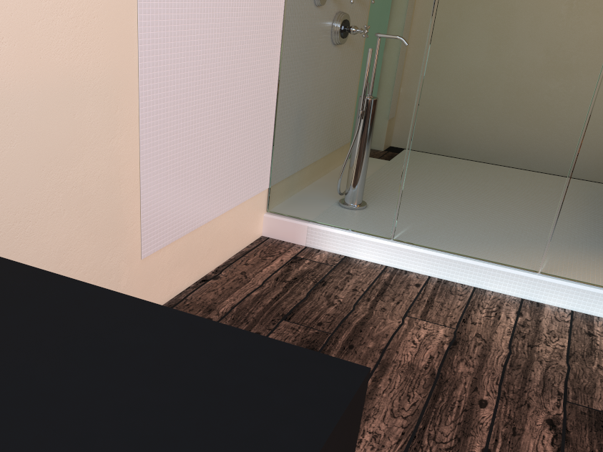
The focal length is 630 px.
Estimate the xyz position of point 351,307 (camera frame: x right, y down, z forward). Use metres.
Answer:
(0.21, 0.34, 2.67)

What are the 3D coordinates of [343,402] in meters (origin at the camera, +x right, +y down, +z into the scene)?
(0.05, 0.22, 0.79)

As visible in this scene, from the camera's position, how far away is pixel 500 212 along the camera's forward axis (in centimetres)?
281

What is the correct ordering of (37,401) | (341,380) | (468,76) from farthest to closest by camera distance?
(468,76)
(341,380)
(37,401)

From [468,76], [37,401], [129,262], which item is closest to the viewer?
[37,401]

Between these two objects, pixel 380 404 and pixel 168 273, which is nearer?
pixel 380 404

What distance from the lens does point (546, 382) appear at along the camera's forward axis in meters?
2.27

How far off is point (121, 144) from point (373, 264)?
148cm

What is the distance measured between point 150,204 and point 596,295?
191 centimetres

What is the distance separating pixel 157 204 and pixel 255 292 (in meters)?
0.64

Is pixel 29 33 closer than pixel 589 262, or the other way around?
pixel 29 33

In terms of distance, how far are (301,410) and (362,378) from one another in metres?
0.11

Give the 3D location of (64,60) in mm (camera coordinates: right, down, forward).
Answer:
(-644, -449, 1718)

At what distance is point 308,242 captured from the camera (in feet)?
10.6

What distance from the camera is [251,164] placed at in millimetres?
2963

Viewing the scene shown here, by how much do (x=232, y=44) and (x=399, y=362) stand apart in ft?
4.56

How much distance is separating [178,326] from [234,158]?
192cm

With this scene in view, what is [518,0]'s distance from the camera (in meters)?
2.51

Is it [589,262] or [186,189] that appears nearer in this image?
[186,189]

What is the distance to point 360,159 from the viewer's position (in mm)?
2975

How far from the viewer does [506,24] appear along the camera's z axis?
2.55 meters

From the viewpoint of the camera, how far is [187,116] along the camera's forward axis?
235 centimetres

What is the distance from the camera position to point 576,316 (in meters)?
2.77
